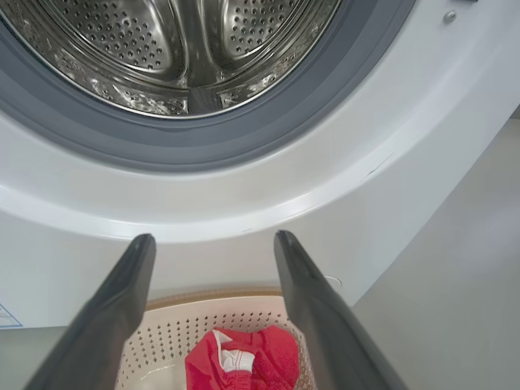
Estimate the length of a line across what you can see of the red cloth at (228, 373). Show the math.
Real size ≈ 13.2 cm
Opposite edges: (187, 376), (298, 370)
Size in pixels = √((298 − 187)² + (376 − 370)²) = 111 px
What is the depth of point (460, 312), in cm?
58.5
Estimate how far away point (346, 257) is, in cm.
36.4
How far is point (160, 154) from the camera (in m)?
0.286
